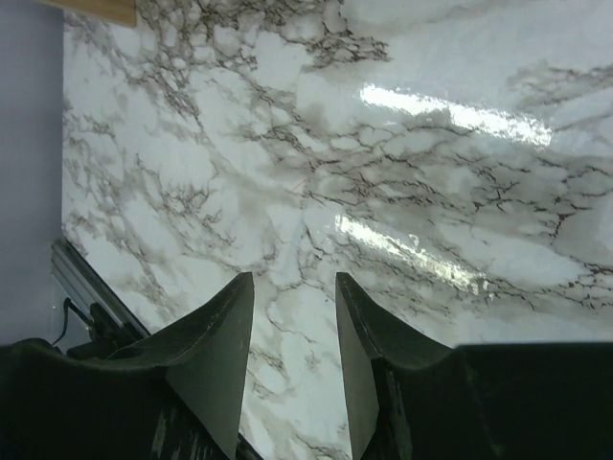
> What's the z-distance of the spot at pixel (249, 181) from the camera? (Unit: centimetres) Number only.
33.4
> Tell me how far into the scene the spot at pixel (70, 266) sits, measured from the camera. (Unit: centimetres) Number only.
66.0
> Say how far the spot at pixel (545, 216) is from the spot at pixel (62, 35). (Unit: centimetres) Number only.
70.6
> From the spot at pixel (70, 266), how far is the spot at pixel (540, 333)? (Unit: centimetres) Number only.
71.5
> How far does the camera sit from the spot at pixel (208, 141)? (Unit: centimetres) Number only.
36.4
> does the camera sit more than 30 cm from the spot at pixel (540, 333)
(Y/N)
N.
> depth from camera for the spot at pixel (545, 216)
(Unit: centimetres) Number only.
19.4
> whether the spot at pixel (373, 31) is farther from the viewer than the spot at pixel (62, 35)
(Y/N)
N.
